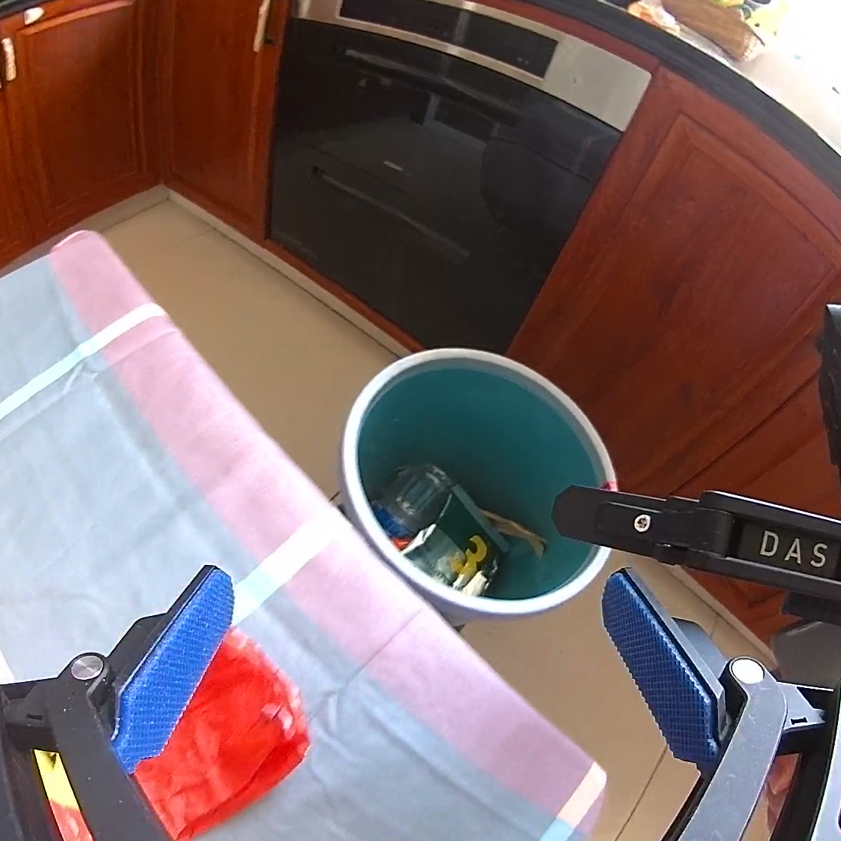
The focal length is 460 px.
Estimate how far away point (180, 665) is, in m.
0.079
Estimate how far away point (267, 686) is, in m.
0.153
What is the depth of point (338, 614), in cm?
21.8
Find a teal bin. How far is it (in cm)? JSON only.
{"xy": [476, 414], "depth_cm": 45.8}
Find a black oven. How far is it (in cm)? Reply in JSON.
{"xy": [447, 136], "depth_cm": 54.4}
